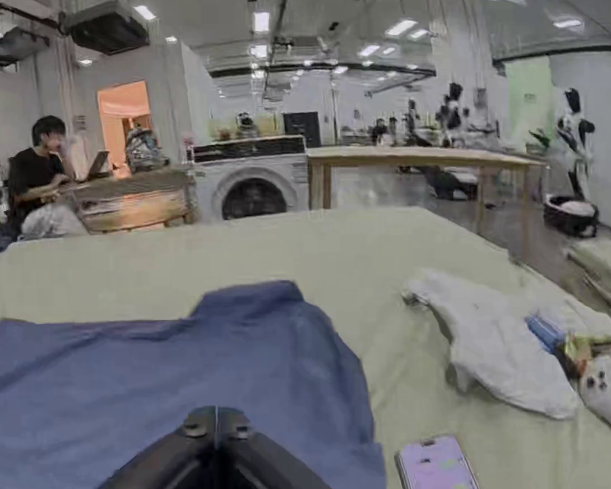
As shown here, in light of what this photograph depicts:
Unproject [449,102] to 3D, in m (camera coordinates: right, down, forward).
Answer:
(2.071, -1.900, 3.938)

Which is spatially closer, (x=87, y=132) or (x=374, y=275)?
(x=374, y=275)

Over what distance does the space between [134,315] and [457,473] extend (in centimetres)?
55.6

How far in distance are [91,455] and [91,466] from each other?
17 millimetres

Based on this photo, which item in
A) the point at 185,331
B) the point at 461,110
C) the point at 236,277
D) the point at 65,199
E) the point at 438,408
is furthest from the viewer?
the point at 461,110

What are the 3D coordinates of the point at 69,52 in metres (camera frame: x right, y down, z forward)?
(-4.436, -4.182, 4.525)

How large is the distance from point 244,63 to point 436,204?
6048mm

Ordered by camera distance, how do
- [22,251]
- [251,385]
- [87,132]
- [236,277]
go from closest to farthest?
[251,385] < [236,277] < [22,251] < [87,132]

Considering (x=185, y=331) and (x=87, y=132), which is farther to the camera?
(x=87, y=132)

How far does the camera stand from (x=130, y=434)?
280mm

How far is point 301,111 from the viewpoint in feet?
25.965

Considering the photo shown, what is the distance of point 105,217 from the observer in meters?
1.748

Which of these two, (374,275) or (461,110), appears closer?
(374,275)

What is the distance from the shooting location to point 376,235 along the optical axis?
92.3 centimetres

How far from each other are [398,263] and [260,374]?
45.4 centimetres

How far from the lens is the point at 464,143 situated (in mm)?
3953

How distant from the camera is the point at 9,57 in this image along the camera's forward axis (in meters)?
3.423

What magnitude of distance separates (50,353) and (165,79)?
6.637 m

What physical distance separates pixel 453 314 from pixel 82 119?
284.48 inches

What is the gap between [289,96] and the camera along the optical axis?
7740mm

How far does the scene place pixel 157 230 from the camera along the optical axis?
1034mm

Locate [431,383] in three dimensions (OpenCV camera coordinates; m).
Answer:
(0.171, 0.170, 0.374)

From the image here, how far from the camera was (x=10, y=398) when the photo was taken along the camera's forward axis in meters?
0.277
